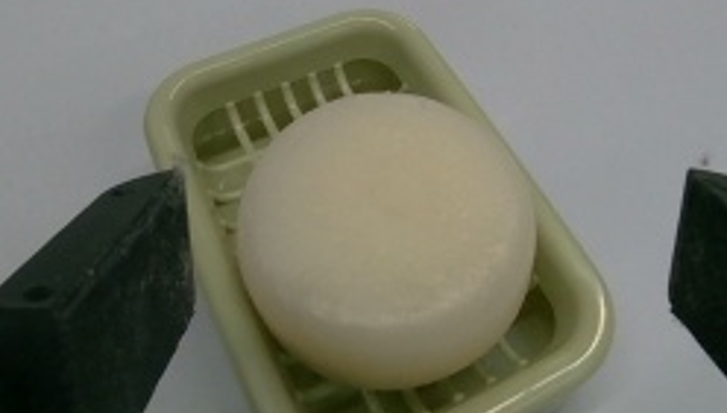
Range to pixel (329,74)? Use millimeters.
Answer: Approximately 192 millimeters.
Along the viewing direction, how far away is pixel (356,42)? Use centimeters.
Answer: Approximately 19 centimeters.
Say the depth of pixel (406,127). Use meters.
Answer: Approximately 0.15 meters.
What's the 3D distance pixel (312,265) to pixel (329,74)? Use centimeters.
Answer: Approximately 8 centimeters.
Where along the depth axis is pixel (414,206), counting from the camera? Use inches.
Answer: Approximately 5 inches.
